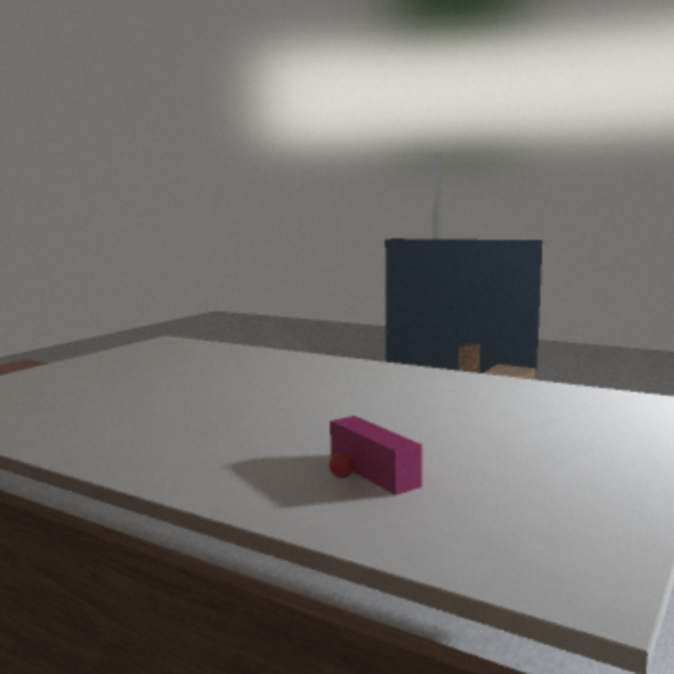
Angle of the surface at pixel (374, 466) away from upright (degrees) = 0
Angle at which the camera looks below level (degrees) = 11
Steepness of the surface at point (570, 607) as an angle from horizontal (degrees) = 0
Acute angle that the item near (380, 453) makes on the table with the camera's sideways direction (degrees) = 57
